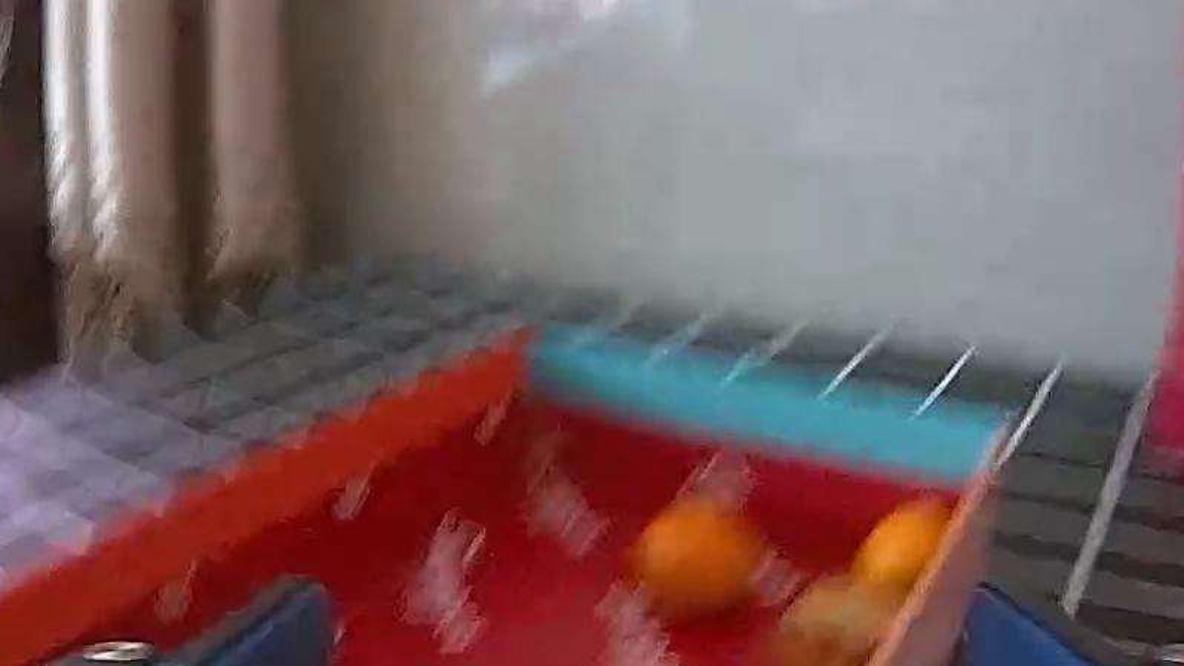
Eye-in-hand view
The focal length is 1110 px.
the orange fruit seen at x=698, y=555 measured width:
36 mm.
